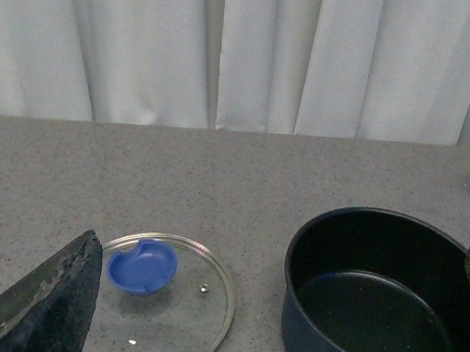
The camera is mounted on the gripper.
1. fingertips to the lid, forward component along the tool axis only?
8 inches.
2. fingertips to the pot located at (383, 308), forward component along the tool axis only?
9 inches.
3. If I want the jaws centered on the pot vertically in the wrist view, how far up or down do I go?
10 inches down.
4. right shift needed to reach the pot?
Yes.
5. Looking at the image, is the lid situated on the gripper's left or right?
Left.
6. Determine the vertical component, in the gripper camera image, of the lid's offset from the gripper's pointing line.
10 inches down.
